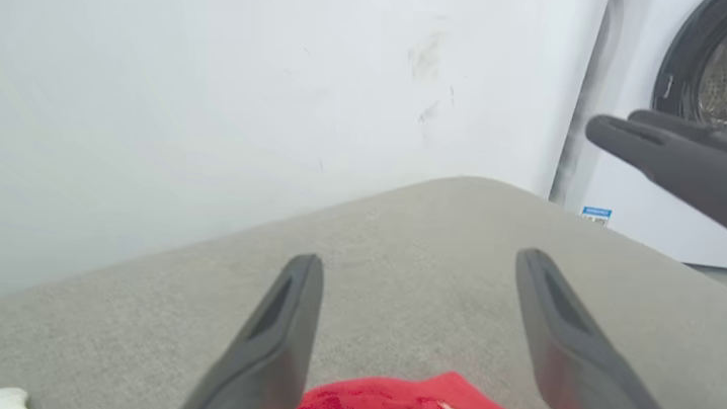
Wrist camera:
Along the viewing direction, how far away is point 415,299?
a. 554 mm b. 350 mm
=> b
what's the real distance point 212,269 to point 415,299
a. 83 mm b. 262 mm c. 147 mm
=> c
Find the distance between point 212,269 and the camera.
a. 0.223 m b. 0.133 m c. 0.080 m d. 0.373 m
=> d
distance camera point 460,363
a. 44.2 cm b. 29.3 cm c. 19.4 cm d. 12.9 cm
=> b
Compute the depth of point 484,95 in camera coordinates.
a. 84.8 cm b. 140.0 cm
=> a
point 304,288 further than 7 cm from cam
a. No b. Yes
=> b
